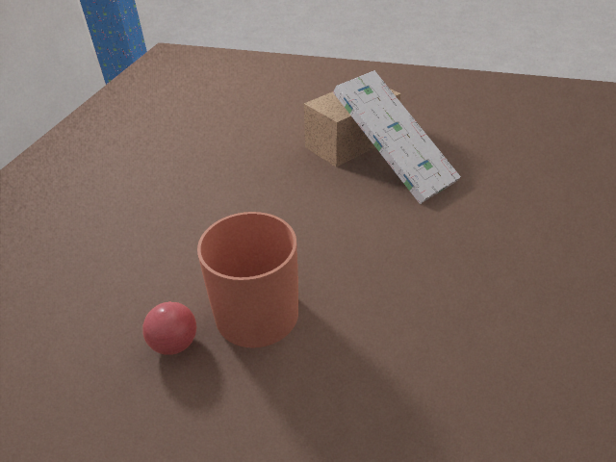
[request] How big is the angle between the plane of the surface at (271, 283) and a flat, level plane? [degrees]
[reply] 90
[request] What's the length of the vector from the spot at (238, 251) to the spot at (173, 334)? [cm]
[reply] 9
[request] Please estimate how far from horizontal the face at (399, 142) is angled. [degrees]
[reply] 28
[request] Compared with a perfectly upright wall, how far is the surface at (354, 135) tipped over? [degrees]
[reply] 0
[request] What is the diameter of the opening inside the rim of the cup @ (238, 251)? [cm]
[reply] 7
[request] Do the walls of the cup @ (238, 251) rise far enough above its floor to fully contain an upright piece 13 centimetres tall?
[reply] No
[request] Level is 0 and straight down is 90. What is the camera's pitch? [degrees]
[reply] 42
